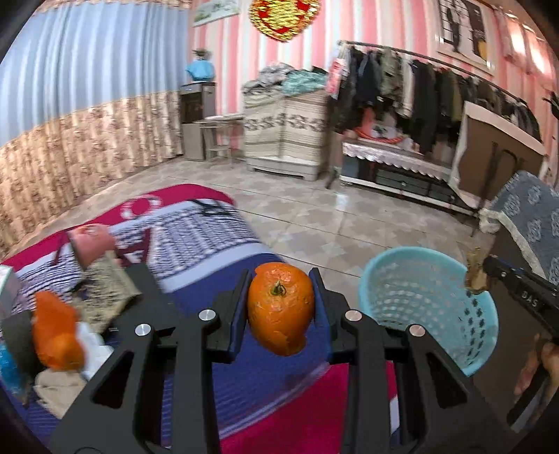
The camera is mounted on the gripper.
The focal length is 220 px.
In the actual world, the spot at pixel 186,85 is how far from the spot at pixel 412,187? Answer: 277 centimetres
How far is the spot at pixel 262,174 from me, looking through this camera? Answer: Estimated at 209 centimetres.
What distance separates the spot at pixel 155,261 from the camera? Answer: I'd estimate 28 centimetres.
